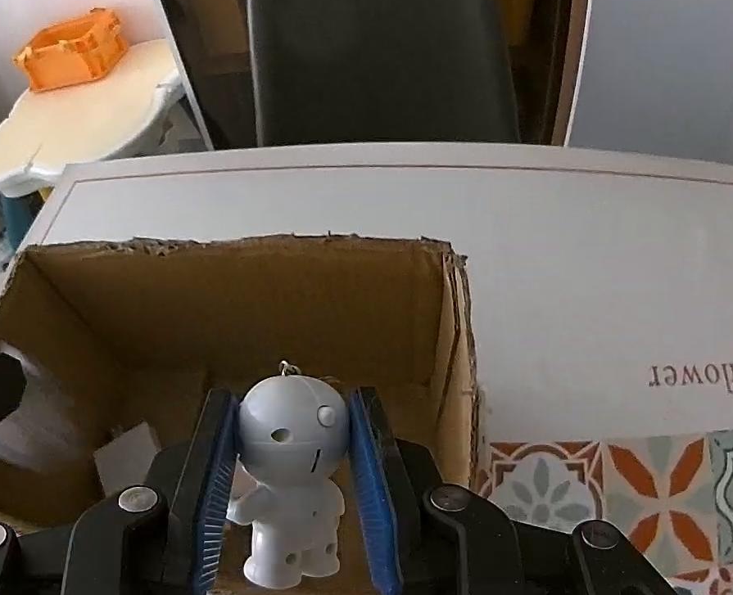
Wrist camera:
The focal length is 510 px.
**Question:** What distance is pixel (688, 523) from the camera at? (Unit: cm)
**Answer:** roughly 26.3 cm

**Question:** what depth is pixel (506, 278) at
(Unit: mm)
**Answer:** roughly 384 mm

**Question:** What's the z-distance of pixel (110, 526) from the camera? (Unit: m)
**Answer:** roughly 0.063 m

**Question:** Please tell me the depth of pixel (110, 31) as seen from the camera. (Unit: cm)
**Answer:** roughly 111.3 cm

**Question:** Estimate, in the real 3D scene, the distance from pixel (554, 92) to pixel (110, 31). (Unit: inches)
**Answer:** roughly 45.3 in

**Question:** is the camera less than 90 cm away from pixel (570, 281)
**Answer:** yes

